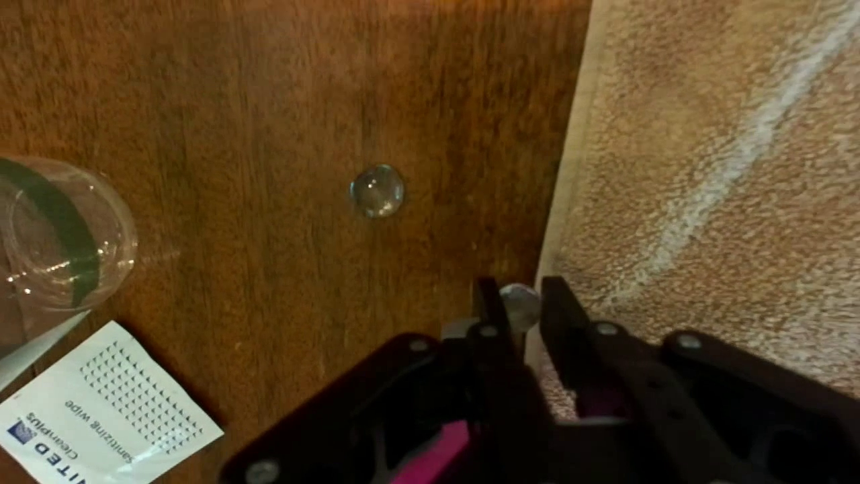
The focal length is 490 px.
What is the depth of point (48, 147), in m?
0.177
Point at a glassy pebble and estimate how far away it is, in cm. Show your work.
Pixel: (377, 185)
Endpoints: (355, 204), (402, 181)
Span in the image = √((402 − 355)² + (204 − 181)²) = 52 px
Actual span ≈ 1.9 cm
Depth = focal length × actual span ÷ span in the image = 490 × 1.9 ÷ 52 = 17.9 cm
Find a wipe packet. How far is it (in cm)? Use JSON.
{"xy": [103, 422], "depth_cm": 20.5}
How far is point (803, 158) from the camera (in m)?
0.172
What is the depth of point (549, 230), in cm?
18.2
